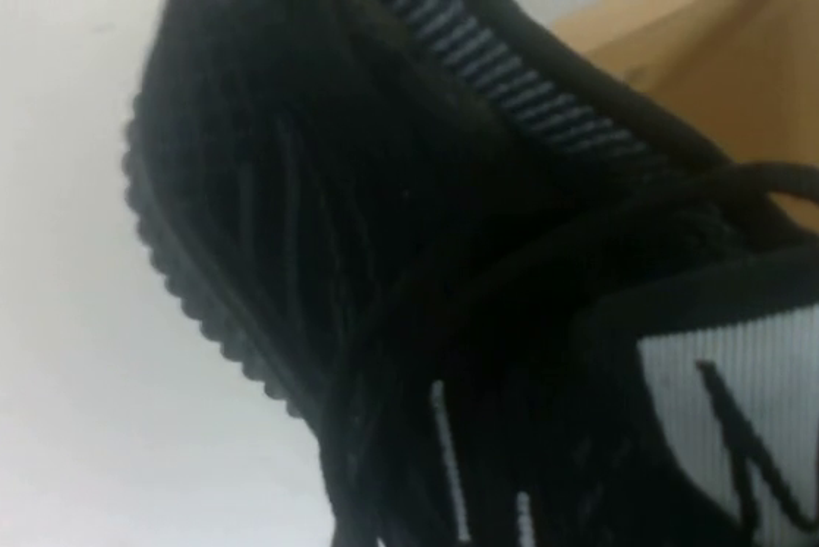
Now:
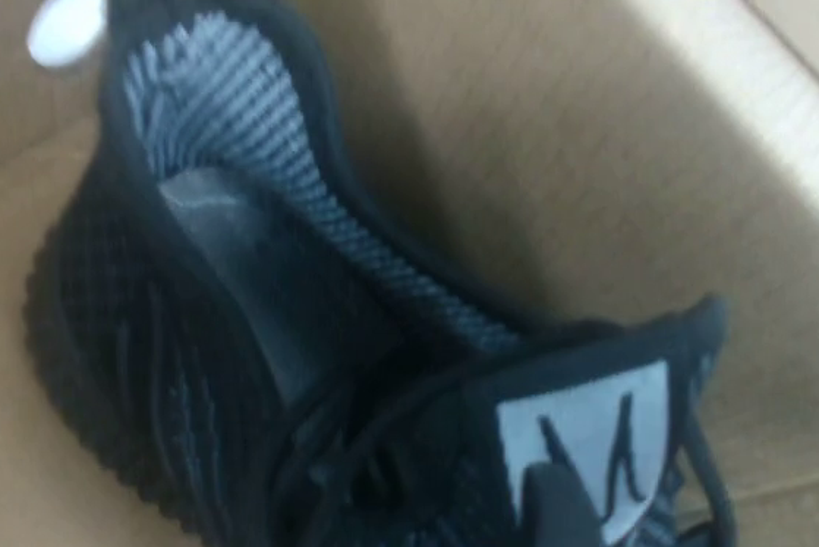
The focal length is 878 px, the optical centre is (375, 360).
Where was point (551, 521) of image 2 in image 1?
on the gripper
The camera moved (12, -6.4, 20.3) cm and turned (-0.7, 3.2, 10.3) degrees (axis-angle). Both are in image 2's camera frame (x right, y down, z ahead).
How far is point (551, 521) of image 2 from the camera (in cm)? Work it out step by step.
In image 1: it moves with the camera, so can't triangulate
Depth by eye ≈ 9.7 cm
